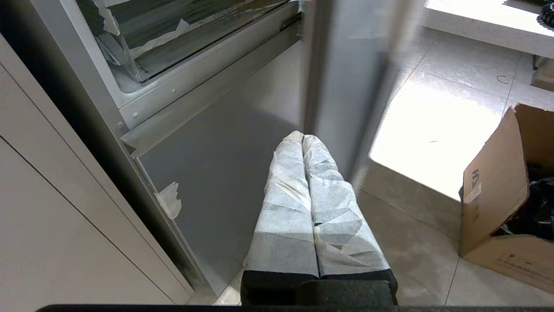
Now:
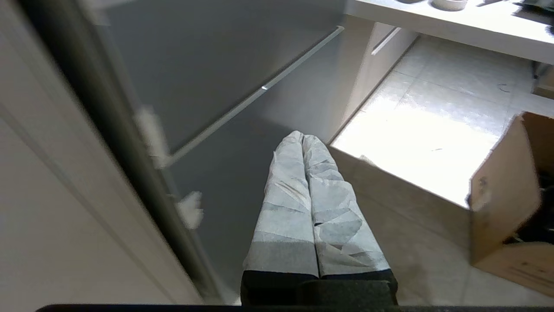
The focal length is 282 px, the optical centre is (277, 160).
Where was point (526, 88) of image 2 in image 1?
[525, 79]
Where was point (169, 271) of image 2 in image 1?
[156, 261]
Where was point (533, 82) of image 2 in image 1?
[533, 74]
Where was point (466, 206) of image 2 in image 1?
[458, 198]
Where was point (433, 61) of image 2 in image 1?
[432, 52]
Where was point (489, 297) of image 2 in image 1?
[477, 289]
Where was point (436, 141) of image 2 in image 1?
[432, 133]
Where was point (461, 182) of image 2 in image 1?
[454, 175]
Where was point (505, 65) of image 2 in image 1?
[505, 56]
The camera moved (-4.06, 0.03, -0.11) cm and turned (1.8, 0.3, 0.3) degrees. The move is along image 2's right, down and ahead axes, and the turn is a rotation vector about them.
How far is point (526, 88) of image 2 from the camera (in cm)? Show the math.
In image 1: (525, 79)
Lens distortion: small
Without the rotation = (525, 79) rotated by (-1.8, -0.3, -0.3) degrees = (520, 88)
Parallax in x = 520 - 526 = -6 px, too small to triangulate
Estimated depth: about 182.4 cm
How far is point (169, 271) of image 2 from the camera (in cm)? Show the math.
In image 1: (156, 261)
Lens distortion: small
Without the rotation = (156, 261) rotated by (-1.8, -0.3, -0.3) degrees = (153, 272)
Parallax in x = 153 - 169 = -16 px
Pixels from centre = 153 - 277 = -124 px
Depth = (focal length * move right - pixels from centre * move ahead) / parallax = (282 * (-4.06) - (-124) * (-0.11)) / (-16) = (-1144.92 - 13.64) / (-16) = -1158.56 / (-16) = 72.4 cm
